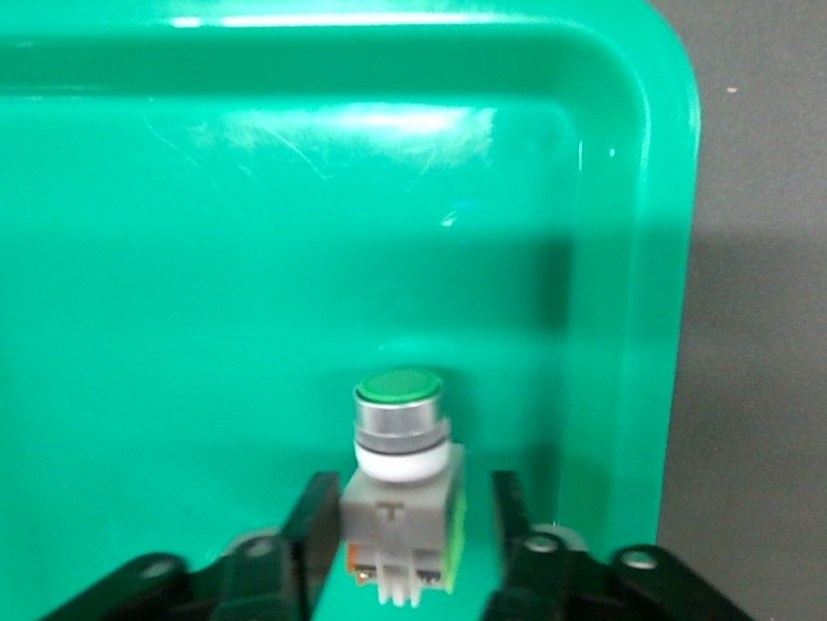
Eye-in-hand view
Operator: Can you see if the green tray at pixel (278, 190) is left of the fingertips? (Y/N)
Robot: Y.
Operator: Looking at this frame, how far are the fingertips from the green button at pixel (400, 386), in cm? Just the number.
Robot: 4.2
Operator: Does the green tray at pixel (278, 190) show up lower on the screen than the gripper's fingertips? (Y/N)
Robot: N.
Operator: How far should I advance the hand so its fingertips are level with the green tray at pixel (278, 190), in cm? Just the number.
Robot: 1.0
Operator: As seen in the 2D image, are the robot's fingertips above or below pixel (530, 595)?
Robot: Above.
